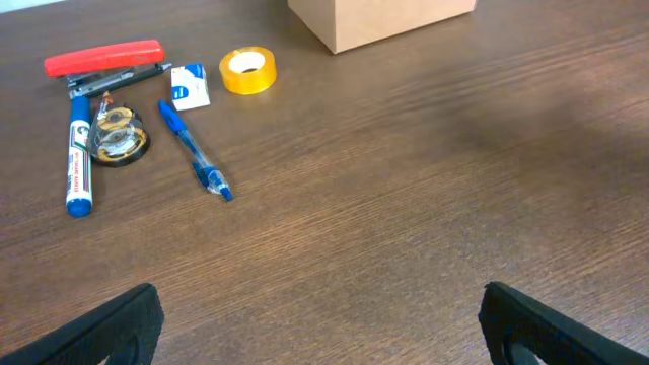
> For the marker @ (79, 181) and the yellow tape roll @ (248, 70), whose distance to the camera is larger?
That's the yellow tape roll.
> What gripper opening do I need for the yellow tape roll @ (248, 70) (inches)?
About 2.0in across.
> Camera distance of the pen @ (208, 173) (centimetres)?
Roughly 25.6cm.
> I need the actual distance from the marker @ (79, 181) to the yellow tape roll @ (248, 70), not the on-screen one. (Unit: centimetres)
That's roughly 17.2cm.
